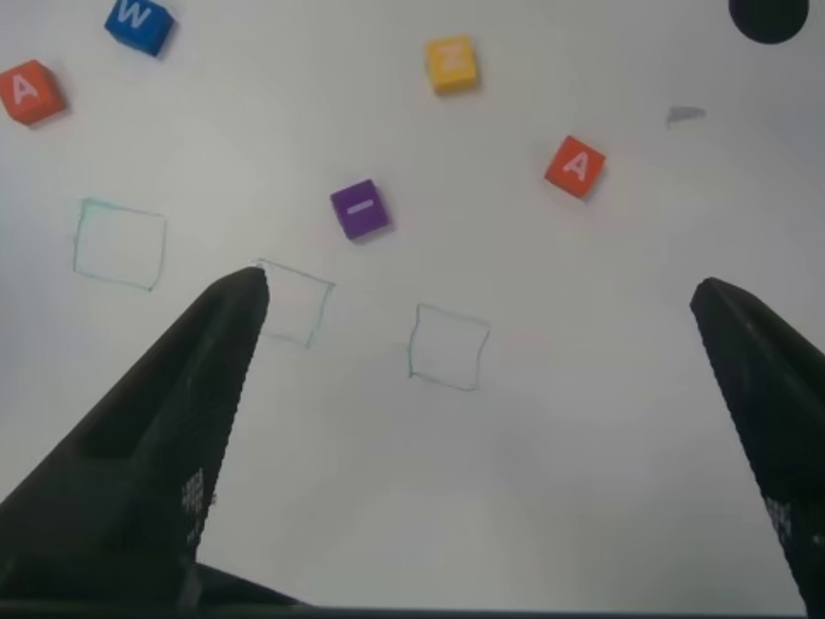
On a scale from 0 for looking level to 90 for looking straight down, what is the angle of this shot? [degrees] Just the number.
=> 88
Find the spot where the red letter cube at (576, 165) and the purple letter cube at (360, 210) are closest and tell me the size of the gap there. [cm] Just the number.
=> 11.1
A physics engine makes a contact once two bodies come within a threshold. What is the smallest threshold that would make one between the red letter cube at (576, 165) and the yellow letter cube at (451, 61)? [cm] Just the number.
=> 7.0
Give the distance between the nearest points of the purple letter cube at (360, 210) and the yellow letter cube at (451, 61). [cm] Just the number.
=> 7.6
